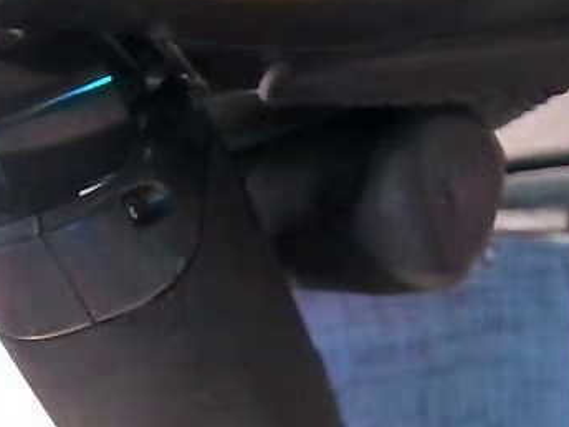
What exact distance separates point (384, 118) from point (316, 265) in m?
0.023

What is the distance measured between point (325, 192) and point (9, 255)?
0.042 metres

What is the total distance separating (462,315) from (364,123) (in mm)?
293

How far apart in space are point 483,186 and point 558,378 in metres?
0.387

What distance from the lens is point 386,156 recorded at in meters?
0.070

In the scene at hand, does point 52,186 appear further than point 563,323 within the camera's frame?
No

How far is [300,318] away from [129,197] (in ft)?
0.086

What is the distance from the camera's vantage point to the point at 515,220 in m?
0.402

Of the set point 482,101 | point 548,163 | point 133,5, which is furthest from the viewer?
point 548,163

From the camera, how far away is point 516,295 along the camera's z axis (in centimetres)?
36.7

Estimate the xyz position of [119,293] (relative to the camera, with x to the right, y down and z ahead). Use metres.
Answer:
(-0.018, 0.009, 0.055)

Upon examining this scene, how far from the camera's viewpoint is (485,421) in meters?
0.326

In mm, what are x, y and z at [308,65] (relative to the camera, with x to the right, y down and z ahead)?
(2, -15, 56)

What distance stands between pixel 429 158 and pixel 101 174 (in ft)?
0.138

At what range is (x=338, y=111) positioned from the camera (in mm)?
77

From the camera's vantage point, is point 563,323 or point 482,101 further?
point 563,323

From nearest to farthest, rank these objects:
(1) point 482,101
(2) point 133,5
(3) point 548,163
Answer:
(2) point 133,5, (1) point 482,101, (3) point 548,163

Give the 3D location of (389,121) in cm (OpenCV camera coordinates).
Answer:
(1.4, -1.2, 7.2)

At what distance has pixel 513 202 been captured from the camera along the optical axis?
1.183 feet

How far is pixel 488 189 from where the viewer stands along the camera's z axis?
0.239 ft

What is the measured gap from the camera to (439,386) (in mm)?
308

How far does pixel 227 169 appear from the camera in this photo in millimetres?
62

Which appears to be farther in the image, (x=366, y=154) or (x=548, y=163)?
(x=548, y=163)
